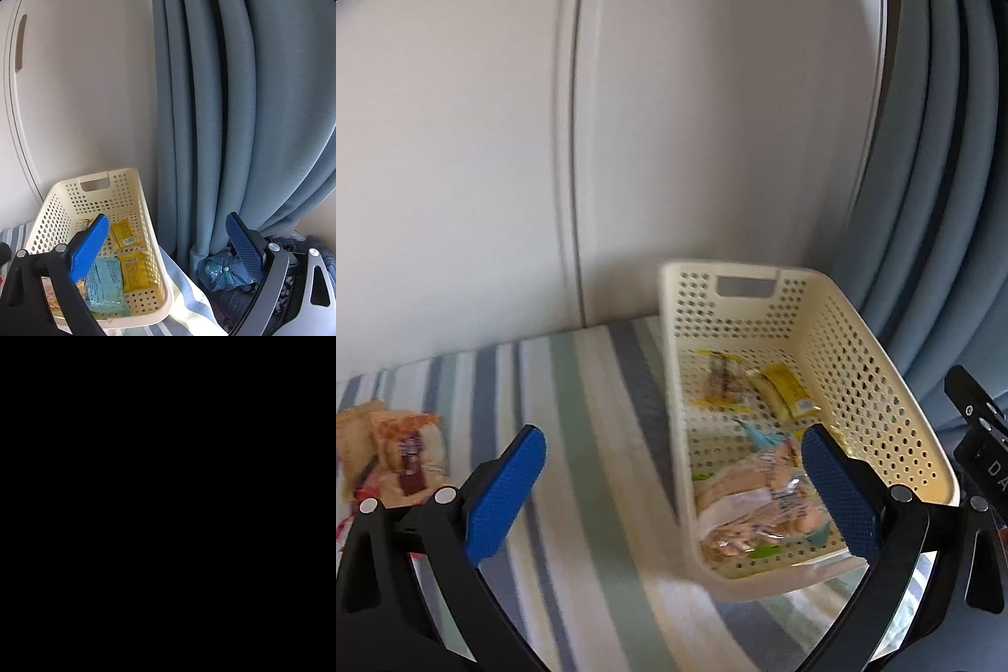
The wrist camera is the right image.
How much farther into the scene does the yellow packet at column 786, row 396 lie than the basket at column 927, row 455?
6 in

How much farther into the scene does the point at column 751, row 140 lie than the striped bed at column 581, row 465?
3 in

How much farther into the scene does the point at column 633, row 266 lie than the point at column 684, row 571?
7 in

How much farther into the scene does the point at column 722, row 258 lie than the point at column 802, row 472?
10 in

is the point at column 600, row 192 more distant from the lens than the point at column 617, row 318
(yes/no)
no

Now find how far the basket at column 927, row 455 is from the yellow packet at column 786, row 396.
6 in

